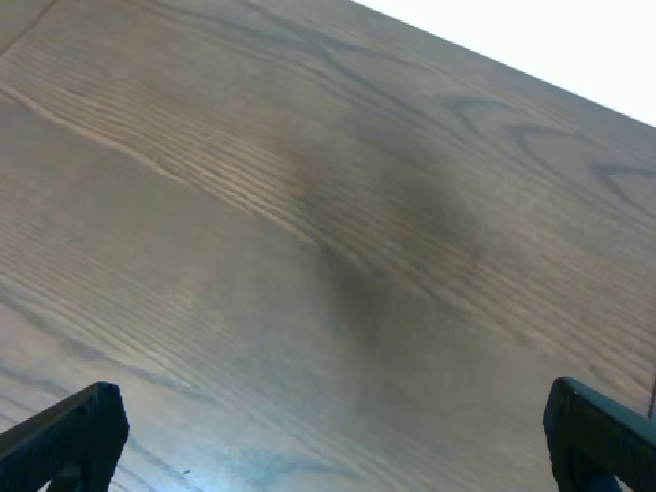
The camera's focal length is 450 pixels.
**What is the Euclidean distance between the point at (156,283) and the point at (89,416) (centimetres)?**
approx 38.3 centimetres

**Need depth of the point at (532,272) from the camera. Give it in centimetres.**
48.5 centimetres, roughly.

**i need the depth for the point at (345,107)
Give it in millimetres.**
Estimated at 543 millimetres.

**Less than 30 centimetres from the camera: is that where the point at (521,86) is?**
no

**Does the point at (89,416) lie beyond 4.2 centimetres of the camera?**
yes

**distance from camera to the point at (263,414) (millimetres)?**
Around 410 millimetres.

